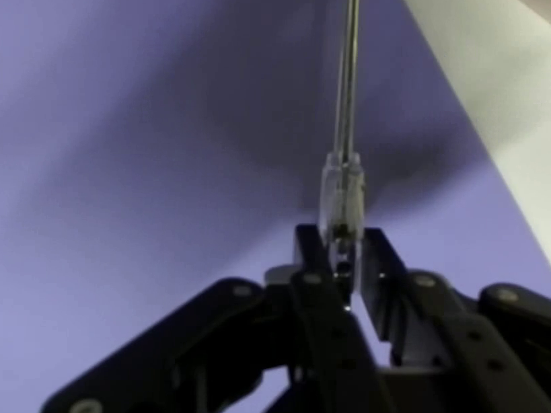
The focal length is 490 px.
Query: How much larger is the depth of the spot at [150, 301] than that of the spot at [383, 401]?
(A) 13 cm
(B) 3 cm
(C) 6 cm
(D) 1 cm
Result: (A) 13 cm
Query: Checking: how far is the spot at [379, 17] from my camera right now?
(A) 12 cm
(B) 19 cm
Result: (B) 19 cm
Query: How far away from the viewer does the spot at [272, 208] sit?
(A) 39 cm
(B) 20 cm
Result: (B) 20 cm
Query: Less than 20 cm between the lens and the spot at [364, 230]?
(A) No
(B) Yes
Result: (B) Yes
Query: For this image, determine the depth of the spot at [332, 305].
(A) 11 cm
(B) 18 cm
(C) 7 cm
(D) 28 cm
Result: (A) 11 cm
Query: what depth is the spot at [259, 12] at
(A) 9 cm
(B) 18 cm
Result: (B) 18 cm
